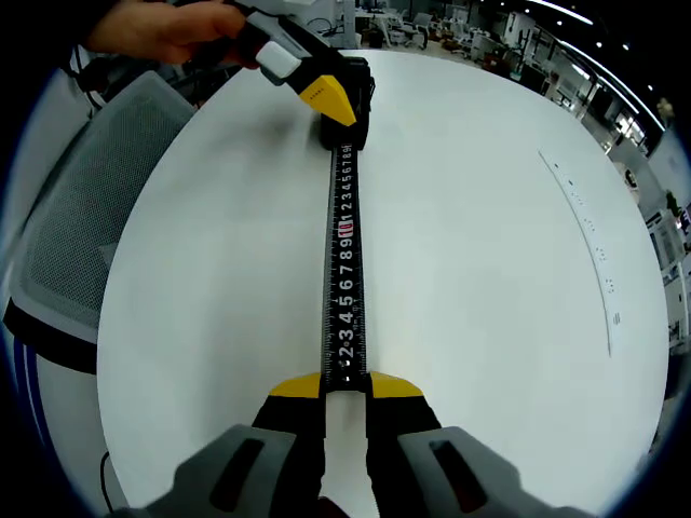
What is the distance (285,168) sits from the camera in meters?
0.195

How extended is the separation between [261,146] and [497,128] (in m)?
0.319

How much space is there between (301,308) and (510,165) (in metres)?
0.272

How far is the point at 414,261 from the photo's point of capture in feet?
0.512

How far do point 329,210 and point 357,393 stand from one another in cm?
12.0

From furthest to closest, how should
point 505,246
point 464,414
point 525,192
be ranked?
point 525,192
point 505,246
point 464,414

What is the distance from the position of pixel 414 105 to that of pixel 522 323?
0.954 feet

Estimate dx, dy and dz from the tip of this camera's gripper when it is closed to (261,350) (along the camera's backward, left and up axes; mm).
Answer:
(-8, 61, 8)

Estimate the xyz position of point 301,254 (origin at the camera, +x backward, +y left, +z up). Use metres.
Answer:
(-0.159, 0.034, 0.009)

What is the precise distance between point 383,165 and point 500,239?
0.402ft

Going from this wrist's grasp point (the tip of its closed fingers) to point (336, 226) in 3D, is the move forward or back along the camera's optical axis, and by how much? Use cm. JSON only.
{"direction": "forward", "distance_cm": 2.0}

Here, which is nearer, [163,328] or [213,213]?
[163,328]

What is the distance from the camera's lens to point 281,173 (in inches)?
7.58

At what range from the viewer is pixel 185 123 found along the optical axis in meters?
0.279

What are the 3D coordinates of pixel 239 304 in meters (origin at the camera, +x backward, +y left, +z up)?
(-0.146, 0.077, -0.026)

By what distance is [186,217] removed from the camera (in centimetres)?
17.9

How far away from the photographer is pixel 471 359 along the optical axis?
0.128 m

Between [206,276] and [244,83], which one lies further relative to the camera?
[244,83]

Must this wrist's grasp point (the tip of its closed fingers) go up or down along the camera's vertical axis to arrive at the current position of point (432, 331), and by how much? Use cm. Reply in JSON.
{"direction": "up", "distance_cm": 2.0}

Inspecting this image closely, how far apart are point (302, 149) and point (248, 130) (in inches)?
3.91

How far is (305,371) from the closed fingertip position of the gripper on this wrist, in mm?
32

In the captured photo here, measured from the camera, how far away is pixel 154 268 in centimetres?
15.8

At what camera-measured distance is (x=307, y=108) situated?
0.798 ft

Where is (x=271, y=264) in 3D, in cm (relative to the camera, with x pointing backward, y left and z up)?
(-15.7, 5.6, 0.2)

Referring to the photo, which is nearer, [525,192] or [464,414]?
[464,414]

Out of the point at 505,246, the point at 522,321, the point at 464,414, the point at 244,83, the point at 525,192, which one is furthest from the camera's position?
the point at 244,83

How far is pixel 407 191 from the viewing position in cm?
18.1
